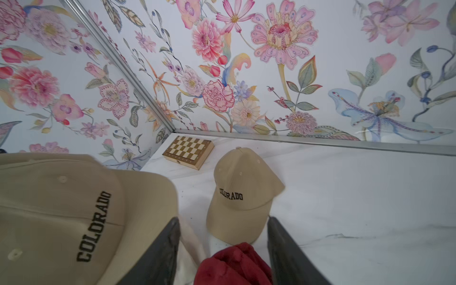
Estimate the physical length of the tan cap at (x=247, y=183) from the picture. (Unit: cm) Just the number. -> 22.1
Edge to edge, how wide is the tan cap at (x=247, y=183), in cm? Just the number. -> 15.1
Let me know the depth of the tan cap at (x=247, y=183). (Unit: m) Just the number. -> 0.406
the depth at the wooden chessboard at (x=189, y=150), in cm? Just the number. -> 67.1
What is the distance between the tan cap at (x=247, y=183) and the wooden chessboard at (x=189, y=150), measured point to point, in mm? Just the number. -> 340
